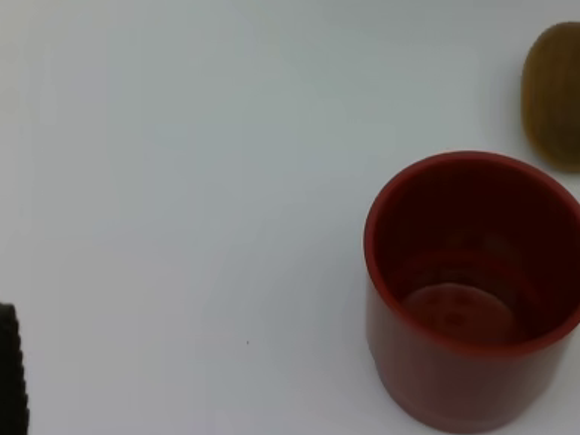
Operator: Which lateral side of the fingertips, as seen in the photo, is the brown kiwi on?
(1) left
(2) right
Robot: (2) right
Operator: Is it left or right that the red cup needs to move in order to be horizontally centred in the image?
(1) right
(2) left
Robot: (2) left
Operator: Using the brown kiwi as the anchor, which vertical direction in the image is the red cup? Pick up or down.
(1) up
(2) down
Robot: (2) down
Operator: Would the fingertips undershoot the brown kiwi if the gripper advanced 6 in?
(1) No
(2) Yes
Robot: (2) Yes
